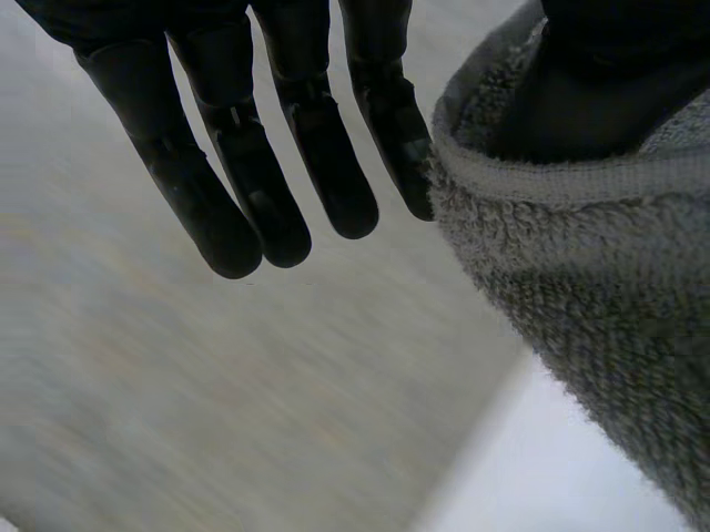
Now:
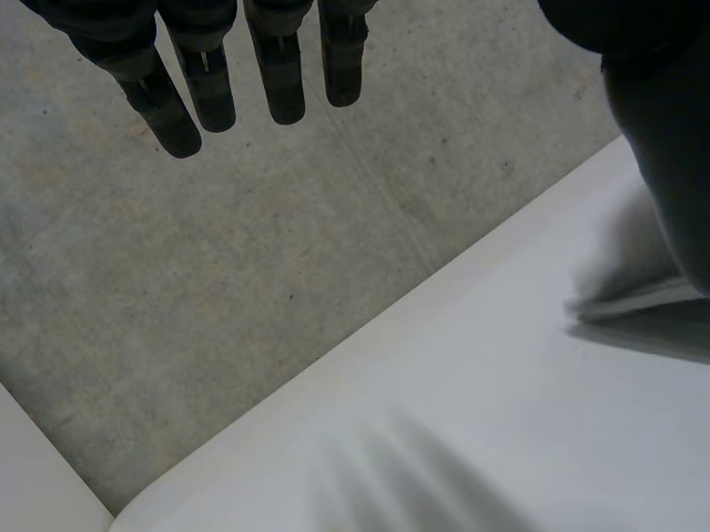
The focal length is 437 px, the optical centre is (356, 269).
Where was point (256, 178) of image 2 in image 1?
[338, 276]
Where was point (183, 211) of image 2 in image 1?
[272, 338]
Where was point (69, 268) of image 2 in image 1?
[167, 445]
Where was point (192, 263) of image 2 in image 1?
[298, 394]
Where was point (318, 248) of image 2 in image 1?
[429, 331]
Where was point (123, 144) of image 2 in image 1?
[188, 286]
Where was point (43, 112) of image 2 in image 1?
[98, 279]
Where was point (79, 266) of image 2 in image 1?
[177, 439]
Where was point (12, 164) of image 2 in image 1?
[79, 347]
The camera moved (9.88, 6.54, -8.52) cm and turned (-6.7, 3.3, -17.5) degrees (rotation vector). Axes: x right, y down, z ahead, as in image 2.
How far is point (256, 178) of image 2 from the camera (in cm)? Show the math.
Match in image 1: (338, 276)
Lens distortion: small
With the camera's turn undone = (338, 276) rotated by (6.7, -3.3, 17.5) degrees = (319, 216)
Shift in x = 319 - 256 = 63 px
Pixels from centre = 319 - 356 = -37 px
Depth = (focal length * move right - pixels from centre * move ahead) / shift = (437 * 9.88 - (-37) * (-8.52)) / 63 = (4317.56 - 315.24) / 63 = 4002.32 / 63 = 63.5 cm
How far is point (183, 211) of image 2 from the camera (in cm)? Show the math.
Match in image 1: (272, 338)
Lens distortion: small
With the camera's turn undone = (272, 338) rotated by (6.7, -3.3, 17.5) degrees = (237, 255)
Shift in x = 237 - 183 = 54 px
Pixels from centre = 237 - 356 = -119 px
Depth = (focal length * move right - pixels from centre * move ahead) / shift = (437 * 9.88 - (-119) * (-8.52)) / 54 = (4317.56 - 1013.88) / 54 = 3303.68 / 54 = 61.2 cm
